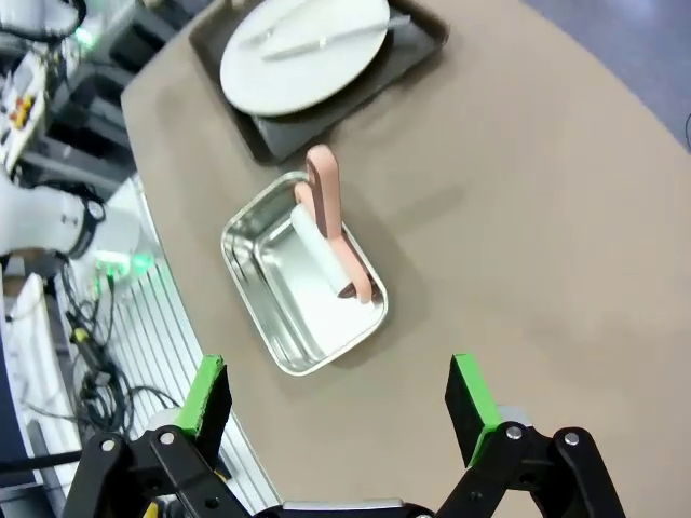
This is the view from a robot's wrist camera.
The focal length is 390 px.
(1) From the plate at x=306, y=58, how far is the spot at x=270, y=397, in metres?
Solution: 0.428
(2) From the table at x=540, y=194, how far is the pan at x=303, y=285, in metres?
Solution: 0.265
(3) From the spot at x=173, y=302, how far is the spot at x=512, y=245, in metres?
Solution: 0.597
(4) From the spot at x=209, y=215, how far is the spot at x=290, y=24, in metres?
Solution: 0.306
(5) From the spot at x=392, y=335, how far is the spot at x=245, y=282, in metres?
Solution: 0.161
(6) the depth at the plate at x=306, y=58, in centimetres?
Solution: 47.0
